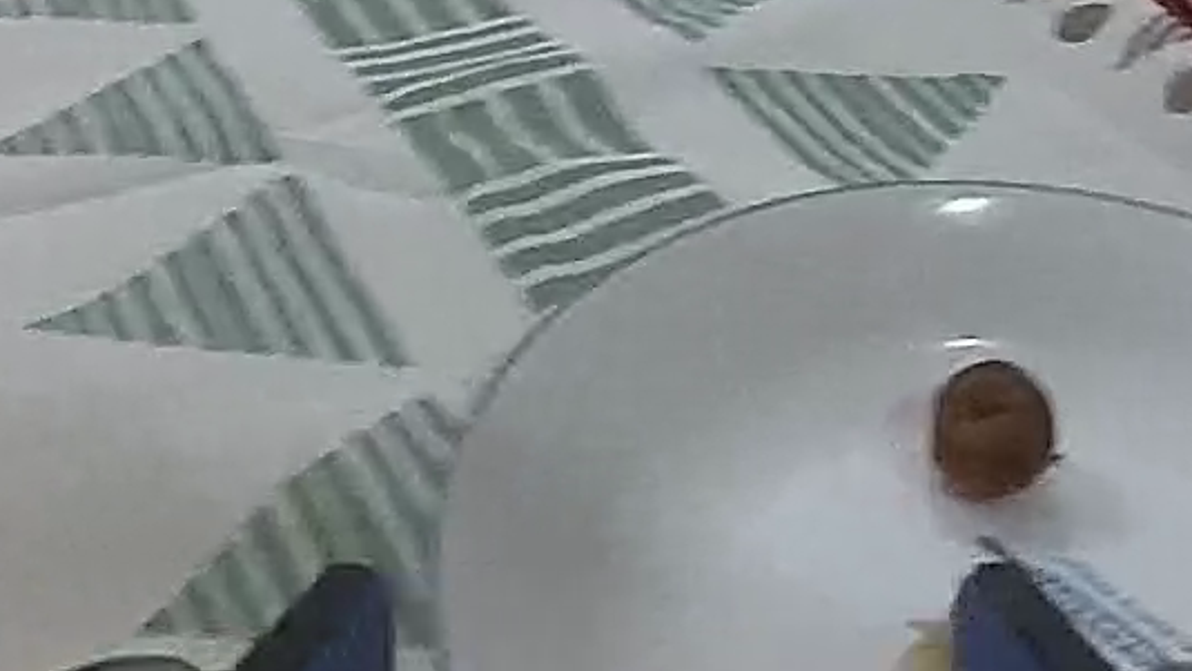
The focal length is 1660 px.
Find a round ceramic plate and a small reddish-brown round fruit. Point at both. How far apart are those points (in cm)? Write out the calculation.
Round ceramic plate: pixel (705, 545), depth ~ 28.9 cm
Small reddish-brown round fruit: pixel (990, 413), depth ~ 30.0 cm
Gap in the image plane ~ 5.7 cm
Depth gap = 30.0 - 28.9 = 1.1 cm
Distance = sqrt(gap in the image plane**2 + depth gap**2) = sqrt(5.7**2 + 1.1**2) = 5.8 cm
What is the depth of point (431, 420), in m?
0.32
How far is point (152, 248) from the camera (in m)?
0.36
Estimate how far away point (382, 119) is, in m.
0.41
